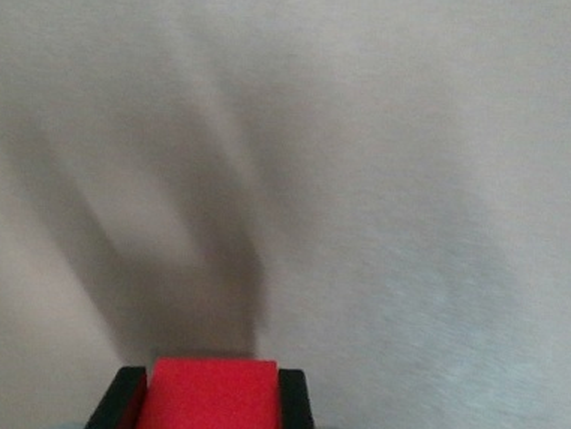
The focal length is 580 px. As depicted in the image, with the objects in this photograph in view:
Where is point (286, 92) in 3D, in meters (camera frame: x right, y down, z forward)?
(0.000, -0.032, 0.150)

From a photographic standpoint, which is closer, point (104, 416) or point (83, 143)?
point (104, 416)

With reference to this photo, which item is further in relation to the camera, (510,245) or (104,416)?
(510,245)

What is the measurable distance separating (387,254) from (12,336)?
0.375 ft

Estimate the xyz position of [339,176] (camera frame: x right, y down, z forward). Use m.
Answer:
(0.014, -0.010, 0.157)

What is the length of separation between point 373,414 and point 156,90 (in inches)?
4.56

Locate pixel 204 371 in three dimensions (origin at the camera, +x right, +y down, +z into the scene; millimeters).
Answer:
(-21, 40, 149)

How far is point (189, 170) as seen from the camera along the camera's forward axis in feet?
0.51

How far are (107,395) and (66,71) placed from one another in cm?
8.3

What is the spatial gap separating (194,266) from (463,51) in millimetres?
92

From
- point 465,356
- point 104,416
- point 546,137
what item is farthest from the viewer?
point 465,356

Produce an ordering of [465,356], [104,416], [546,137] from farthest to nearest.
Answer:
1. [465,356]
2. [546,137]
3. [104,416]

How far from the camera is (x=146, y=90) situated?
0.492 feet

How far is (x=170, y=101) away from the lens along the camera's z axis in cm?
15.1

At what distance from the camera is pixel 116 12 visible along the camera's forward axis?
0.14 meters

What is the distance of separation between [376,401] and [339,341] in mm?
24

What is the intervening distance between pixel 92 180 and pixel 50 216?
0.056 feet

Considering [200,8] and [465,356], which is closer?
[200,8]

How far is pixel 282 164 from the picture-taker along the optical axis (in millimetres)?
156

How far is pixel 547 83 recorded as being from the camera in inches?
5.87

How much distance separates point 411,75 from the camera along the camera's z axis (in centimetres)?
14.9

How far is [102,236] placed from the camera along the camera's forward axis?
0.16 m

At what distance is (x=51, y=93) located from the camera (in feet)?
0.49
